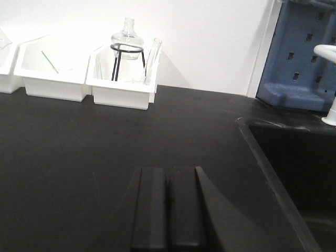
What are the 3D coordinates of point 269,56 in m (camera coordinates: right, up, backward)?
(0.304, 0.183, -0.788)

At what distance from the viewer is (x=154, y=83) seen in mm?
605

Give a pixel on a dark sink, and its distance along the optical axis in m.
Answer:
(283,157), 0.652 m

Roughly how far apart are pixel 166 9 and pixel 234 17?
194 millimetres

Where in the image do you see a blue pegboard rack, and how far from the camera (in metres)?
(307, 52), 0.766 metres

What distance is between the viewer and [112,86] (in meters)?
0.601

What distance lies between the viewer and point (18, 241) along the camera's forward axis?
0.276 m

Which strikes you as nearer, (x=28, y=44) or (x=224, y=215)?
(x=224, y=215)

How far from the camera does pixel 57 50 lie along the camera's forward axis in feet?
2.394

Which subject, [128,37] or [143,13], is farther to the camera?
[143,13]

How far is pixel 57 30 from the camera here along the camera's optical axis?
745mm

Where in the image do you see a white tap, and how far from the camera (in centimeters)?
[328, 52], 56.8 centimeters

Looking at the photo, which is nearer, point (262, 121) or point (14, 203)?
point (14, 203)

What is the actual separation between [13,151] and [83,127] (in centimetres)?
13.1

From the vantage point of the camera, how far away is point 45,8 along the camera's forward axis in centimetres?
72.3

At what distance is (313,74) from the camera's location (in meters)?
0.795

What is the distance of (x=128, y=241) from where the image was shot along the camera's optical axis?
69 mm

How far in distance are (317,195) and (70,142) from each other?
2.058 feet

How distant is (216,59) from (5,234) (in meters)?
0.687

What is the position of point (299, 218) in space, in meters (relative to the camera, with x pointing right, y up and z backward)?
(0.181, -0.140, -0.360)
